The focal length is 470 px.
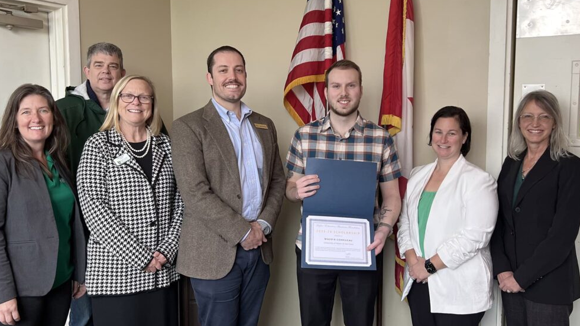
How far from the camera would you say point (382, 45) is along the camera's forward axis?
2.85 metres

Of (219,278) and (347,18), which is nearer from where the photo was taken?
(219,278)

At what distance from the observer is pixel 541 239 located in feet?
6.68

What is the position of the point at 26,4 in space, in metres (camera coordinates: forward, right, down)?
(2.80, -1.59, -0.96)

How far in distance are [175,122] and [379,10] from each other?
1.47 m

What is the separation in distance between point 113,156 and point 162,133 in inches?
13.6

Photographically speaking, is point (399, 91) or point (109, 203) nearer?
point (109, 203)

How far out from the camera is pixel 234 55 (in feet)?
7.39

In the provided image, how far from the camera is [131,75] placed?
85.6 inches

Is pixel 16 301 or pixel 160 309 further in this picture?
pixel 160 309

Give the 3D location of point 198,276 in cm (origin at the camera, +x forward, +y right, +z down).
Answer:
(212, -42, 52)

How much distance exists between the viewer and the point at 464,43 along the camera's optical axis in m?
2.60

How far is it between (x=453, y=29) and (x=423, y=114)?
50 centimetres

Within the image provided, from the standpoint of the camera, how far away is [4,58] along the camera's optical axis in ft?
9.12

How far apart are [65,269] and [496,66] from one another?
7.71 ft

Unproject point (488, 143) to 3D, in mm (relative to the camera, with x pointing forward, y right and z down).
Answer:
(2540, 1079, -104)

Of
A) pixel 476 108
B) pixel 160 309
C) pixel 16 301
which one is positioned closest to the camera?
pixel 16 301

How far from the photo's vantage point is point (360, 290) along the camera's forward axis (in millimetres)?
2270

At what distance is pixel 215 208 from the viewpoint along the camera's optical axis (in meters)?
2.08

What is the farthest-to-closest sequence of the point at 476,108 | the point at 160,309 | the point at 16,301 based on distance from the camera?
1. the point at 476,108
2. the point at 160,309
3. the point at 16,301

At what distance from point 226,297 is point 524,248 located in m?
1.36

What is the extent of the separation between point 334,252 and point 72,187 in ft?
4.03

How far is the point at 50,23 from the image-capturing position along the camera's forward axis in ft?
9.72
